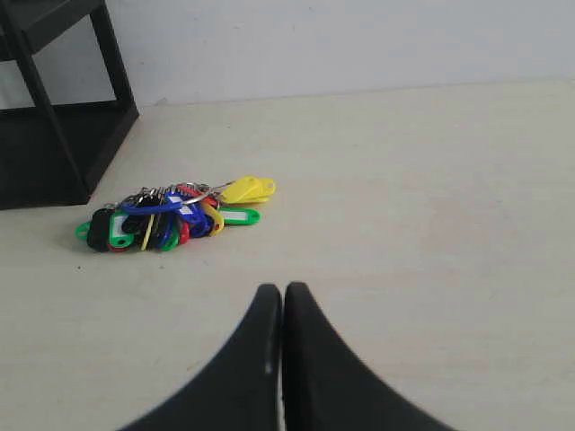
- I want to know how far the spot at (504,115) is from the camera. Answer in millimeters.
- Roughly 550 millimeters from the viewpoint.
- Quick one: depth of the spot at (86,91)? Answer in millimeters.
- Roughly 658 millimeters from the viewpoint.
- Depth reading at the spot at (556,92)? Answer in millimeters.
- Roughly 590 millimeters.
